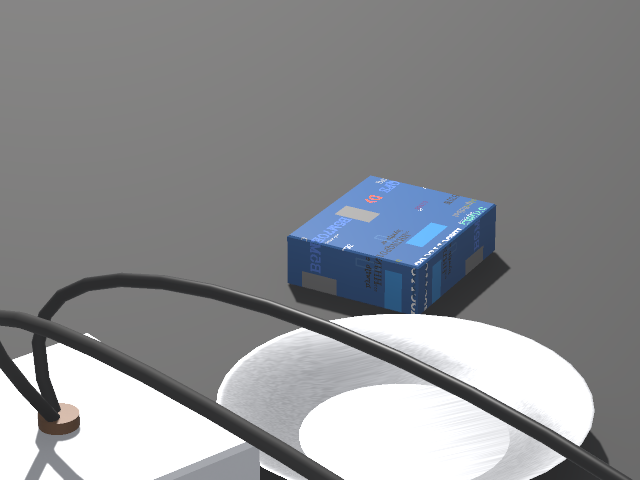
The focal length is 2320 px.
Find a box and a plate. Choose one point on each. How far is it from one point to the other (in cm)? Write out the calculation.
Box: at (391, 245), depth ≈ 110.2 cm
Plate: at (404, 411), depth ≈ 100.4 cm
Offset in the image plane ≈ 7.2 cm
Depth offset = 110.2 - 100.4 = 9.8 cm
Distance = sqrt(offset in the image plane^2 + depth offset^2) = sqrt(7.2^2 + 9.8^2) = 12.2 cm
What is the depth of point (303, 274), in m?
1.12
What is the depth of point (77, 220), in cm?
119.0
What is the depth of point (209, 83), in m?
1.36
